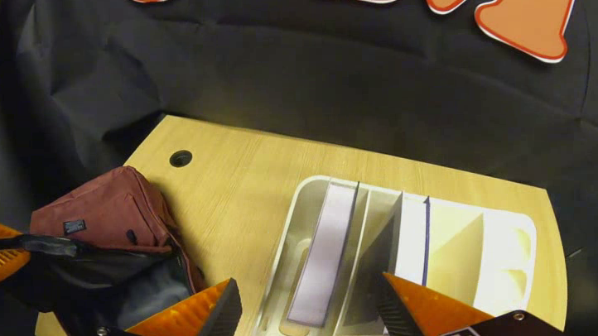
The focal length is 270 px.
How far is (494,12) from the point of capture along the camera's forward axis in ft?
0.657

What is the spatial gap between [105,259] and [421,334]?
1.136 ft

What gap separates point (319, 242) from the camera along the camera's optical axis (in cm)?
21.6

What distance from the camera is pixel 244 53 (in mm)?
409

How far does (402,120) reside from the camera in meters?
0.448

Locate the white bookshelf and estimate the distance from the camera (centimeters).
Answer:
[503,260], 25.1 centimeters

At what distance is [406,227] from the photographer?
22.4cm

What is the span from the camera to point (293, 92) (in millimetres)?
469

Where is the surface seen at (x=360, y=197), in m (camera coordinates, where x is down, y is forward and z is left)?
(0.040, 0.315, -0.074)

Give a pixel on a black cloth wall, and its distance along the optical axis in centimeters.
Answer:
[278,78], 44.6 centimeters

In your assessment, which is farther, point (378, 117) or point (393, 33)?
point (378, 117)

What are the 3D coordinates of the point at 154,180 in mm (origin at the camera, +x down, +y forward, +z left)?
(32, 528, 318)

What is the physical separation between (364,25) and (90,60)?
53.9 centimetres

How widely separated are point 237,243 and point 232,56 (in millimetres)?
373

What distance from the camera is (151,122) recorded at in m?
0.623

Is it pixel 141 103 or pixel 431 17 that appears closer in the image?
pixel 431 17

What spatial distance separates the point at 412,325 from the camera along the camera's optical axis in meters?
0.088

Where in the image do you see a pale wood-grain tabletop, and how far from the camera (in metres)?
(245,194), 0.517 metres

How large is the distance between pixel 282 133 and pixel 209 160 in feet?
0.585
